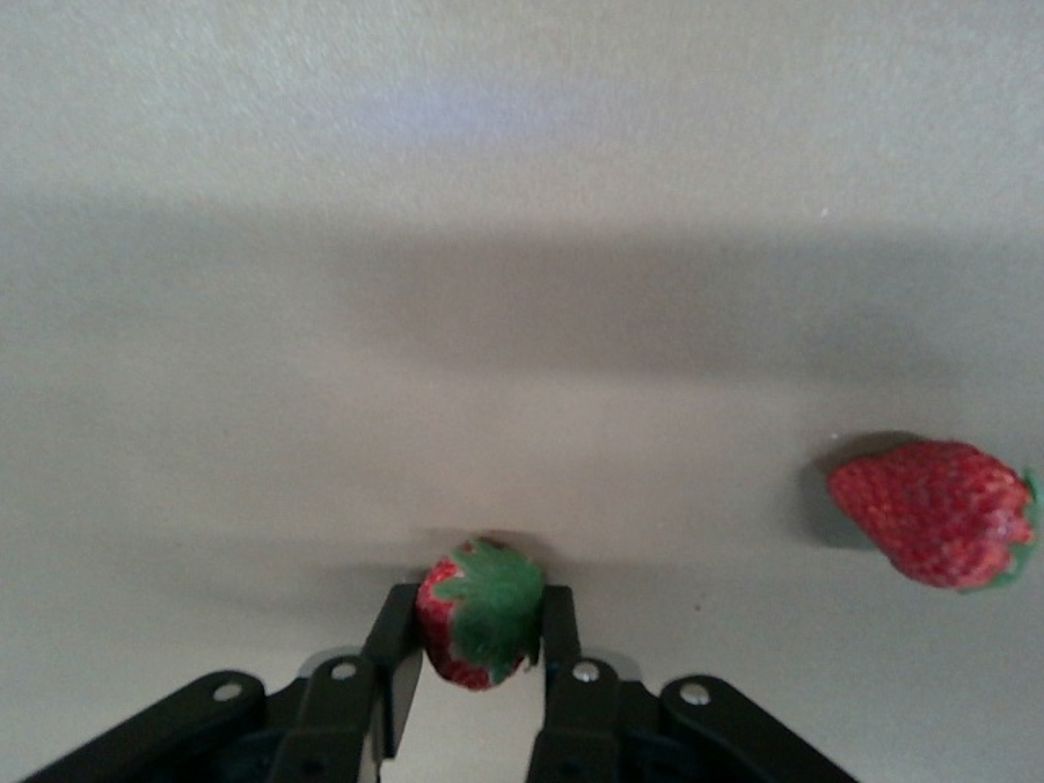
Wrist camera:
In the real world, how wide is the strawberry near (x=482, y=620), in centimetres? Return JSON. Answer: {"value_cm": 2.9}
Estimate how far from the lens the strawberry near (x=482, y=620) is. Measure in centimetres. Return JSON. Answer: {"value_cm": 14.0}
